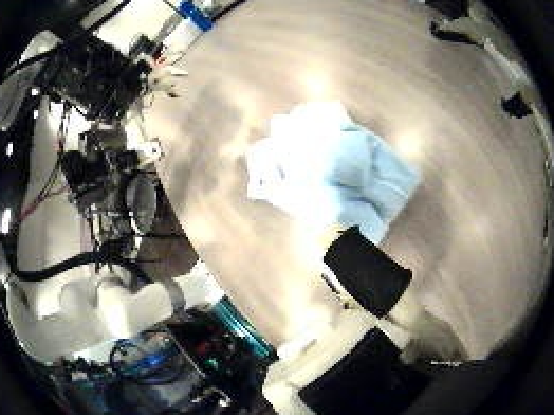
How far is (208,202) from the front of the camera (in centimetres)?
35.6

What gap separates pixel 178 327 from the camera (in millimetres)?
397

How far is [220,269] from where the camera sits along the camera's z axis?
337 mm

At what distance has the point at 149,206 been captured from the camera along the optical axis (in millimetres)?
1094

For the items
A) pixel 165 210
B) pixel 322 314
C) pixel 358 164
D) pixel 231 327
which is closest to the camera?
pixel 358 164

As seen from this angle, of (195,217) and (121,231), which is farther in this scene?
(121,231)

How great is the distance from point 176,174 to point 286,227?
0.364 m

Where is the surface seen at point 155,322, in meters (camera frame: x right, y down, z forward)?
(-0.271, 0.269, 0.252)

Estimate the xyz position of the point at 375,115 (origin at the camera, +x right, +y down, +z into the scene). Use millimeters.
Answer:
(175, -158, 228)

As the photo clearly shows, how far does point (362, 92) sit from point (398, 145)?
121 millimetres

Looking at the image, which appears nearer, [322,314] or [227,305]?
[322,314]

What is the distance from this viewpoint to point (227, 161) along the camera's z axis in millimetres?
339

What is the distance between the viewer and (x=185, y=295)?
1.131 feet

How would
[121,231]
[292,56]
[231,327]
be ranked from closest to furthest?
[292,56] → [231,327] → [121,231]

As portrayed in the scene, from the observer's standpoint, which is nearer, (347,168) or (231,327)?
(347,168)

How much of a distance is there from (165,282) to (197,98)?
548 millimetres

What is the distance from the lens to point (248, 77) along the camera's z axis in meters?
0.331

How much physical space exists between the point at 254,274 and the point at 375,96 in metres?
0.411

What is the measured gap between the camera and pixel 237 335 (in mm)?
417

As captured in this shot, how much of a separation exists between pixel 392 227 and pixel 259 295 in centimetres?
27.1

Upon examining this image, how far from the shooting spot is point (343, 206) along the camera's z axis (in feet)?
0.697

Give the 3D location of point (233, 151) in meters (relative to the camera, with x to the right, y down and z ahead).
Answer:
(-0.096, -0.124, 0.334)

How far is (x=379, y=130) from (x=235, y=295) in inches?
16.79
